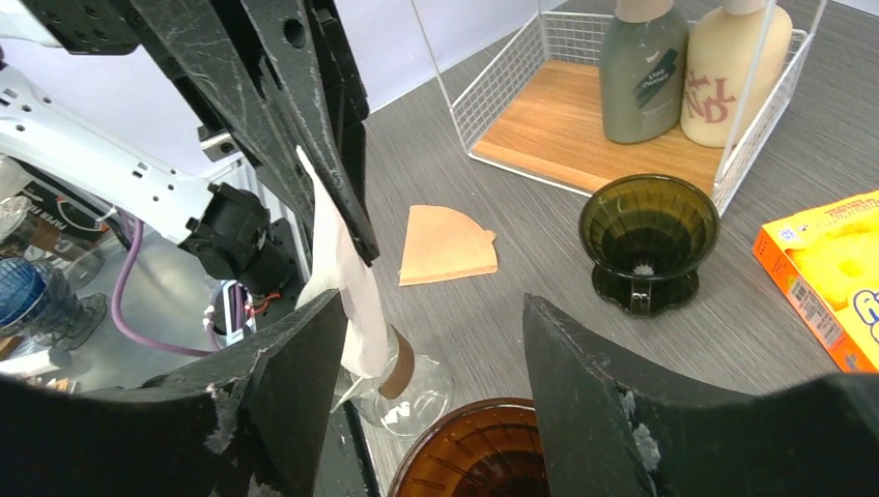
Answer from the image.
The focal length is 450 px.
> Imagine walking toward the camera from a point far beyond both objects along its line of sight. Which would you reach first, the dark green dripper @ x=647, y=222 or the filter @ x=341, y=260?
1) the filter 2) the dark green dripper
2
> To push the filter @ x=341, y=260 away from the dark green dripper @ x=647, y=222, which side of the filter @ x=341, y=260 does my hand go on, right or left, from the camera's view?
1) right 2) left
1
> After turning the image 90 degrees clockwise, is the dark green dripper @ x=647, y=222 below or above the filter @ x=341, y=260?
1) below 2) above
1
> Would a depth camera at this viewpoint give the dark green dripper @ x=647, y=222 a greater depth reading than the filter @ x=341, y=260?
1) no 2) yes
2
